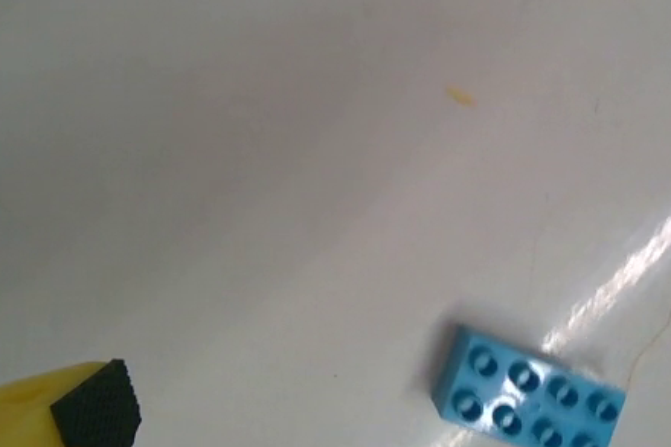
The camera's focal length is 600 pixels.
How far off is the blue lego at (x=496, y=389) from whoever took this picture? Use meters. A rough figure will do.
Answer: Around 0.21 meters.
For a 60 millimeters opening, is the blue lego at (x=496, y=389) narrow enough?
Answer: Yep
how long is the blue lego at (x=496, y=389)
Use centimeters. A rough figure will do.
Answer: About 7 centimeters.
